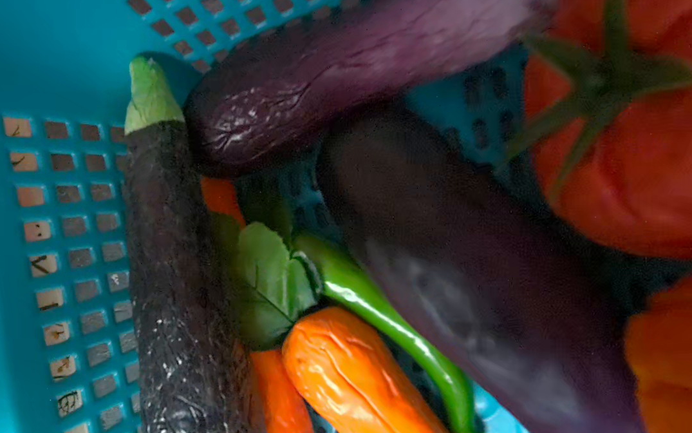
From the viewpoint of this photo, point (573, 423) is 5.4 in away.
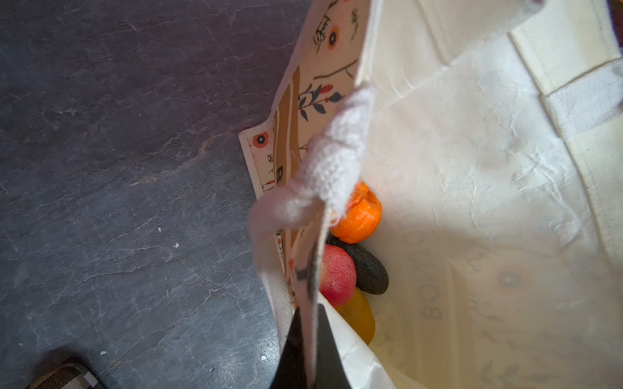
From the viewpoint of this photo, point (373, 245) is 11.7 in away.
